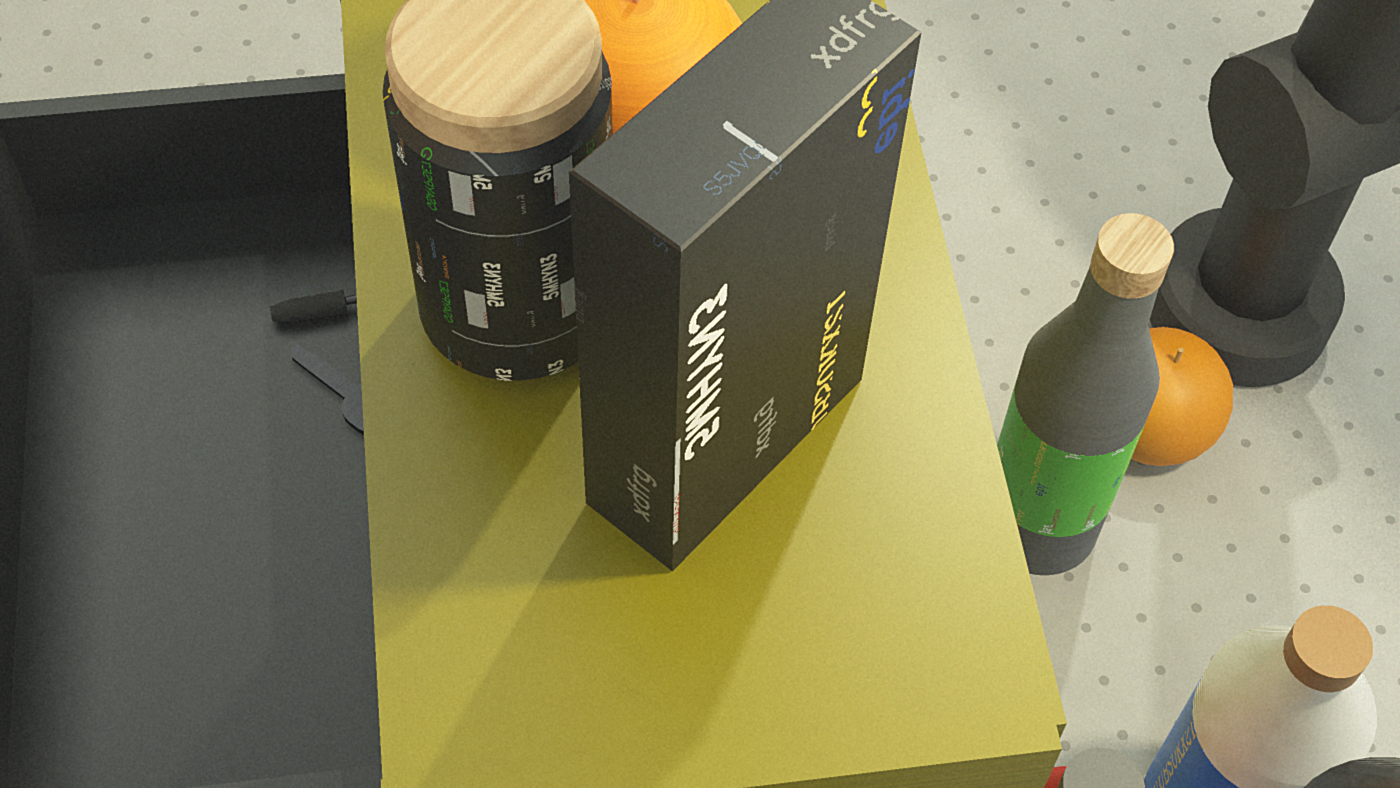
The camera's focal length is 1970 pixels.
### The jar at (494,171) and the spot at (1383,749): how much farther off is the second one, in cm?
36.0 cm

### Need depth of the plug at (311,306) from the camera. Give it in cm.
77.4 cm

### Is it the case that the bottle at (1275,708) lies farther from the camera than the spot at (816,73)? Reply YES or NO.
YES

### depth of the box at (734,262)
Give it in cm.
50.9 cm

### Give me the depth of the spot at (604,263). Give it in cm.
51.0 cm

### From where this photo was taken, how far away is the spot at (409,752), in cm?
58.7 cm

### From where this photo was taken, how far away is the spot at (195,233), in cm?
80.2 cm

